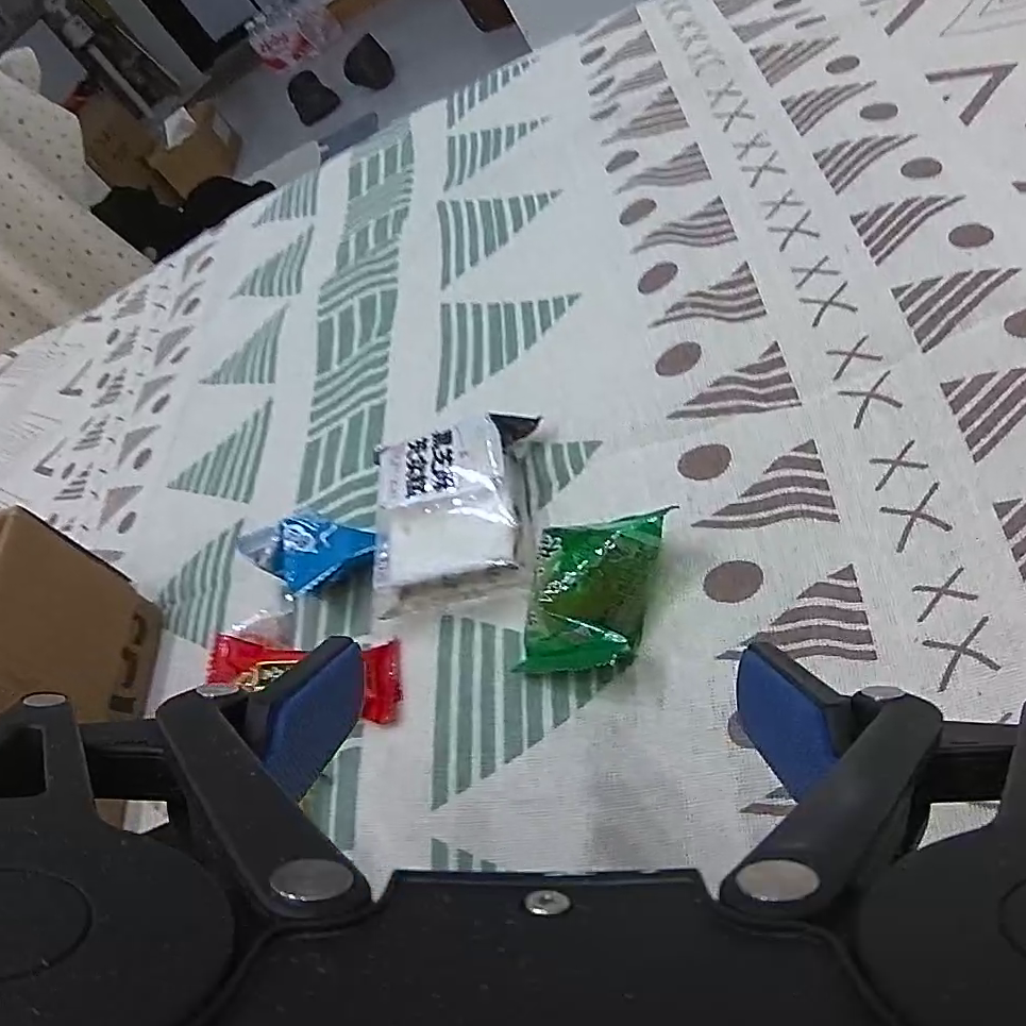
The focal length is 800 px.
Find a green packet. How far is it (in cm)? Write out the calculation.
Pixel: (587, 584)
Edge pixels: (579, 673), (605, 523)
Span in pixels = sqrt((605 - 579)**2 + (673 - 523)**2) = 152 px
True span ~ 4.3 cm
Distance from the camera = focal length * true span / span in pixels = 800 * 4.3 / 152 = 22.6 cm
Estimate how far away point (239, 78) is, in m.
2.520
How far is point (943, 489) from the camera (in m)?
0.214
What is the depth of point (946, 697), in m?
0.181
